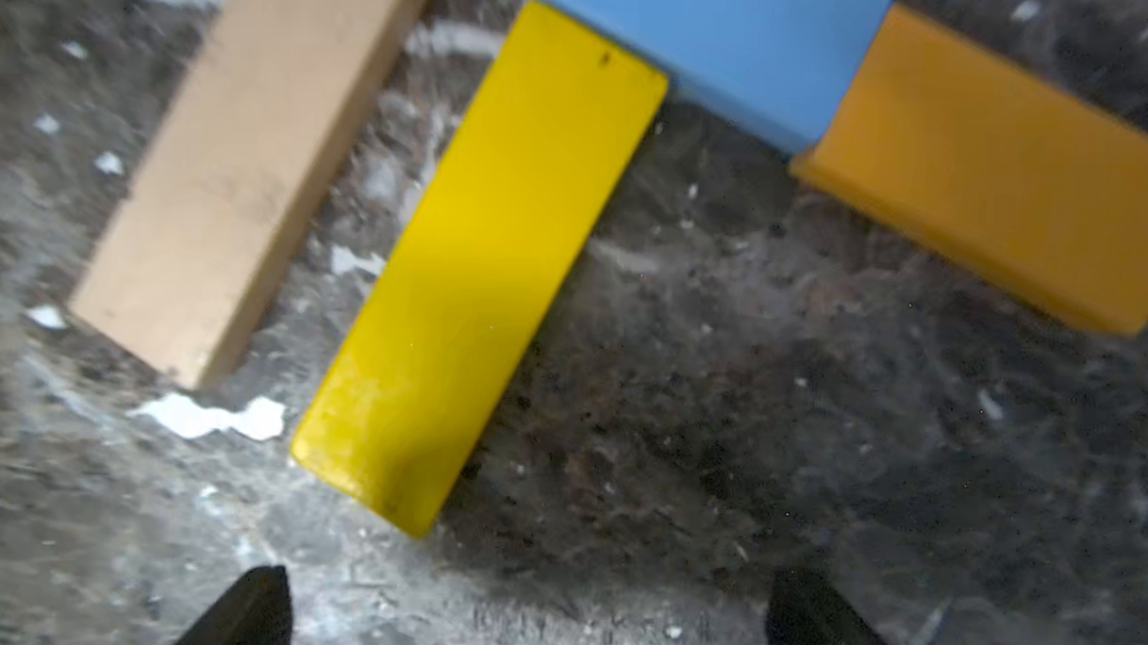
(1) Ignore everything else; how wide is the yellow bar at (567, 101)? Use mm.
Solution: 29
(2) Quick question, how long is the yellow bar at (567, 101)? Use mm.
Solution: 89
